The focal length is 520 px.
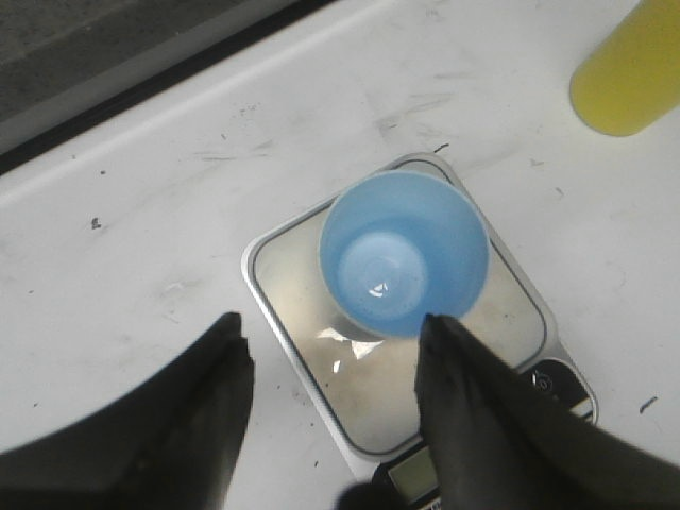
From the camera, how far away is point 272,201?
0.350 metres

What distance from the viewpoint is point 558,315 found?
342 mm

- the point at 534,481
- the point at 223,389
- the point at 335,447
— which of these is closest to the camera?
the point at 534,481

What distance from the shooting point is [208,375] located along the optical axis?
0.090 meters

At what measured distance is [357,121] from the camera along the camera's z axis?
0.367m

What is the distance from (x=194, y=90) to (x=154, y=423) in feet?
1.074

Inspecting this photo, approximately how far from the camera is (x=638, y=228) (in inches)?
14.10

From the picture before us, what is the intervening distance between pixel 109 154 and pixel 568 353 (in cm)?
32.9

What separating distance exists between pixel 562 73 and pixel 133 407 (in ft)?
1.273

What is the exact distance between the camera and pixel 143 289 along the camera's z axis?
0.334m

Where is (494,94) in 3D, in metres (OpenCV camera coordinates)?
(0.111, -0.099, 0.377)

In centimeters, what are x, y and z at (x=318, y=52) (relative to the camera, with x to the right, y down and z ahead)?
(-1.6, -12.9, 37.8)

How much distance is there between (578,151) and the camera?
370 millimetres

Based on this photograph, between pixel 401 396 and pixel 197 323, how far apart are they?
0.135 m

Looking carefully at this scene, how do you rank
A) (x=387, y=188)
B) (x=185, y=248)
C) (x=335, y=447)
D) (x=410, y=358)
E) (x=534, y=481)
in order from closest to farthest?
(x=534, y=481)
(x=387, y=188)
(x=410, y=358)
(x=335, y=447)
(x=185, y=248)

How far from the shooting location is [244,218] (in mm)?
347

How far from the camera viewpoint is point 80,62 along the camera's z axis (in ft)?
0.944

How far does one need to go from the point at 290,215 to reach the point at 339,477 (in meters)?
0.165

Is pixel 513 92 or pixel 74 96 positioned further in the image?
pixel 513 92

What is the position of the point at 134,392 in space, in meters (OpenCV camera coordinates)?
(-0.033, 0.026, 0.083)

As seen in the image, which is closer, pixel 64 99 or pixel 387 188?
pixel 387 188

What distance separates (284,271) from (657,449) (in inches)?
10.08

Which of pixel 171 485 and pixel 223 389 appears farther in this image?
pixel 223 389
